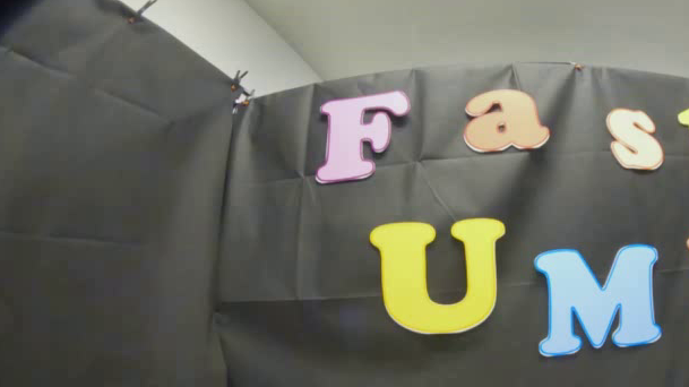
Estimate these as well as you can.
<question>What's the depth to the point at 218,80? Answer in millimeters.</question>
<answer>approximately 1386 mm</answer>
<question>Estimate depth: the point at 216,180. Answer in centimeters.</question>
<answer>approximately 128.6 cm</answer>
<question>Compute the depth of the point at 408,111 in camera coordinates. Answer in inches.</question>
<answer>approximately 46.8 in</answer>
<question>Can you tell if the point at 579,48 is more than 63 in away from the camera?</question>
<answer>yes</answer>
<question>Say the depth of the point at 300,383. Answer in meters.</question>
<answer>approximately 0.937 m</answer>
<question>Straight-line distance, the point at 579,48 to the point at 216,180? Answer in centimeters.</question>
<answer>approximately 256.0 cm</answer>
